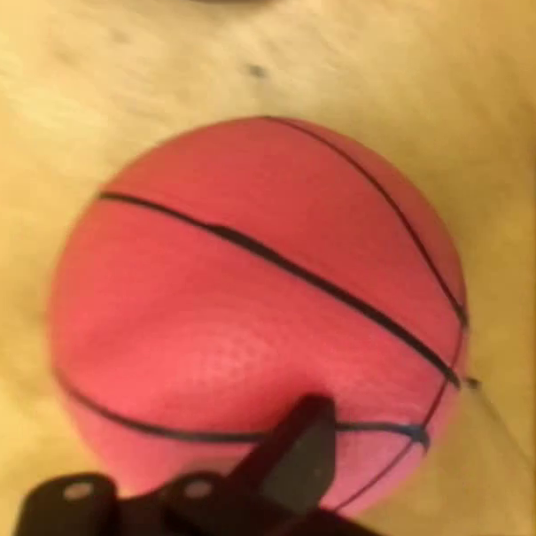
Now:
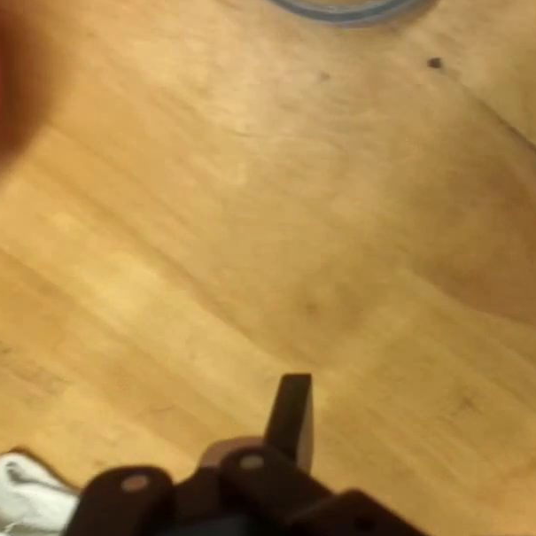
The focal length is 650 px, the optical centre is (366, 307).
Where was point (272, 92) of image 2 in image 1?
[50, 34]
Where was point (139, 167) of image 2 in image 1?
out of view
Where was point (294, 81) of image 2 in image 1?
[83, 32]
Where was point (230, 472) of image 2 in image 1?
on the gripper
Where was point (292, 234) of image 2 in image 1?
[27, 218]
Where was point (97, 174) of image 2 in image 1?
out of view
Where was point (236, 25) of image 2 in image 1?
out of view
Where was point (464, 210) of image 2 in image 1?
hidden
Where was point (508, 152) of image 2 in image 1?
hidden
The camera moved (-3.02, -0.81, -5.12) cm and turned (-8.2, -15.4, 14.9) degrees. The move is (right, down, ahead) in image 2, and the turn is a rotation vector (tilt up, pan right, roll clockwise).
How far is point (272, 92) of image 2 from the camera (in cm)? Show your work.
In image 1: (50, 34)
Lens distortion: small
Corrected for the turn = (50, 34) rotated by (8.2, 15.4, -14.9) degrees = (165, 20)
Parallax in x = 165 - 272 = -107 px
Pixels from centre = 165 - 366 = -201 px
Depth = (focal length · move right - pixels from centre · move ahead) / parallax = (650 · (-3.02) - (-201) · (-5.12)) / (-107) = (-1963 - 1029.12) / (-107) = -2992.12 / (-107) = 28.0 cm
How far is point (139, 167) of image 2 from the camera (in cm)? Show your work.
In image 1: out of view, so can't triangulate
Estimated depth ≈ 29.5 cm
